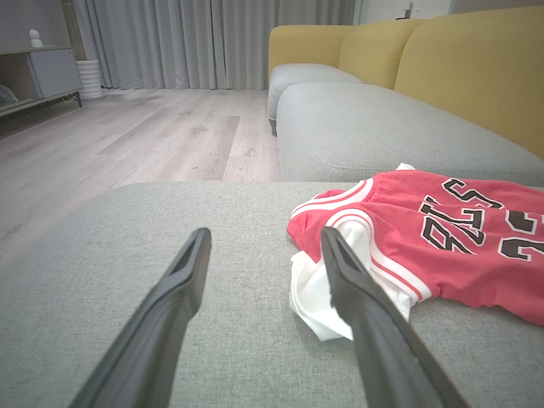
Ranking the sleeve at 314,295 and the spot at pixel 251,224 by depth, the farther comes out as the spot at pixel 251,224.
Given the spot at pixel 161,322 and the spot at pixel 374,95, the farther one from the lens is the spot at pixel 374,95.
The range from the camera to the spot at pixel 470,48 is 96 cm.
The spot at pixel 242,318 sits 20 cm from the camera.
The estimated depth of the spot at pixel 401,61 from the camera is 144 cm.
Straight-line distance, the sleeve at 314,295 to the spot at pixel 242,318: 6 cm.
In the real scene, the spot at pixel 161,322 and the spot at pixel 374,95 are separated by 120 cm, point to point.
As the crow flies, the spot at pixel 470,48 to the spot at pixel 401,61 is 52 cm.
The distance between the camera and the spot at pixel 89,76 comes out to 263 cm.
